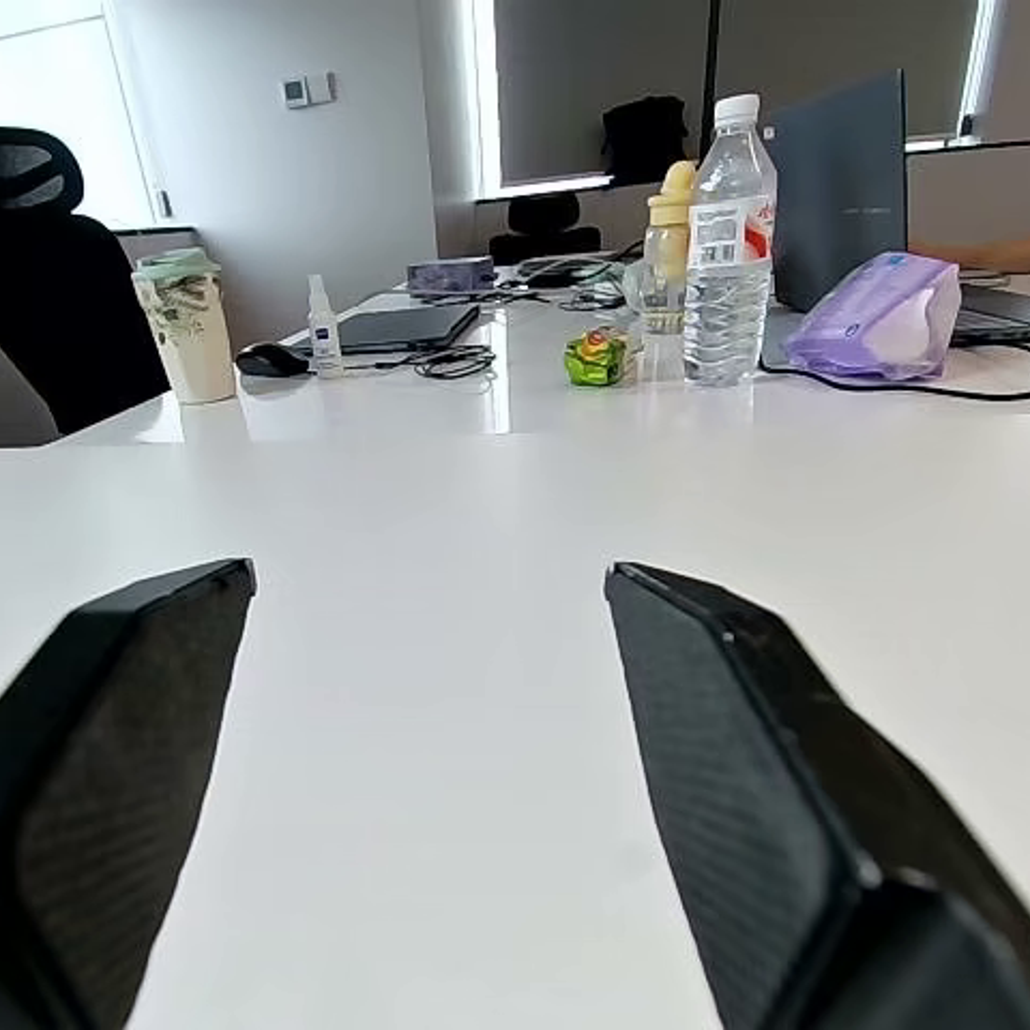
Would the patterned cup go between two walls 30 mm apart? Return a boolean.
False
Seen from the camera, which is farther off, the purple pouch or the patterned cup? Answer in a sentence.
The farther one is the patterned cup.
